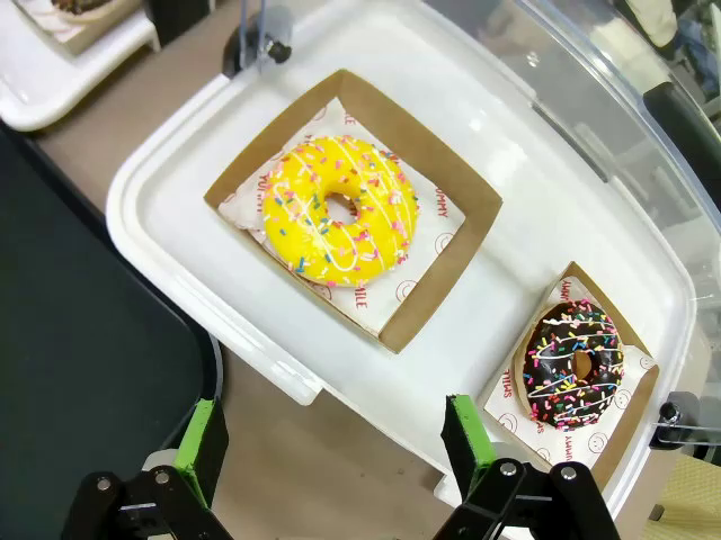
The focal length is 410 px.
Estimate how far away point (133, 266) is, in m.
0.208
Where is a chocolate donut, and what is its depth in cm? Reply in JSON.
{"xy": [567, 398], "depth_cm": 23.7}
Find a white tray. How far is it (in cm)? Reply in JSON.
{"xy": [397, 44], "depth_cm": 30.2}
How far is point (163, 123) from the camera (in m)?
0.247
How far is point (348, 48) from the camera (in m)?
0.290
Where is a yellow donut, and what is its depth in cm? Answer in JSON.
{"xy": [329, 252], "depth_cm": 22.1}
